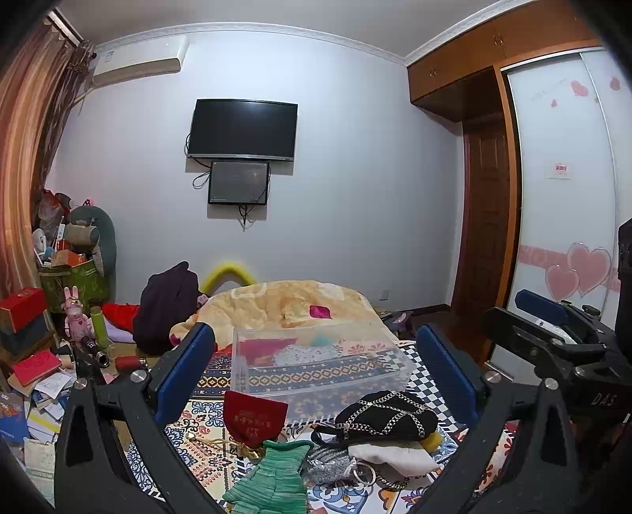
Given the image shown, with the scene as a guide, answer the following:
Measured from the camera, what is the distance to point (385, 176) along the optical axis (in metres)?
1.85

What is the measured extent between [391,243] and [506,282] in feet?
3.40

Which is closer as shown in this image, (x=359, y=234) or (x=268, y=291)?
(x=268, y=291)

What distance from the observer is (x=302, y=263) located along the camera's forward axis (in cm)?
177.1

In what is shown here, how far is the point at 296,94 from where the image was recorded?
1524mm

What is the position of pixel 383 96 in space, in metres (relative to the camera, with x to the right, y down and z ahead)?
(0.579, -1.380, 1.723)

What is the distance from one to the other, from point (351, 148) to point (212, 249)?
126.4cm

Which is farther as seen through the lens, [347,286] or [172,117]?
[347,286]

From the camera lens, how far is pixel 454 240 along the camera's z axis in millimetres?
2213

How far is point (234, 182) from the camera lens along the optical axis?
4.785 feet

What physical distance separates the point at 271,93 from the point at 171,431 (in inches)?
74.83

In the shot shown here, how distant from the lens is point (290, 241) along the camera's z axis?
5.625 ft

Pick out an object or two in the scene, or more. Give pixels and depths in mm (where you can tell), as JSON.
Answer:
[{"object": "red velvety pouch", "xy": [253, 415], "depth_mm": 222}, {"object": "heart-decorated wardrobe door", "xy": [565, 221]}]

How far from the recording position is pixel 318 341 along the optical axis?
427mm

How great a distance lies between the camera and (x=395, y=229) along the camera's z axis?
195.9 centimetres

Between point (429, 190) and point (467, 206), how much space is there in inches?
18.74

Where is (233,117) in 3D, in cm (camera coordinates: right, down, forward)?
(-55.4, -92.0, 136.9)
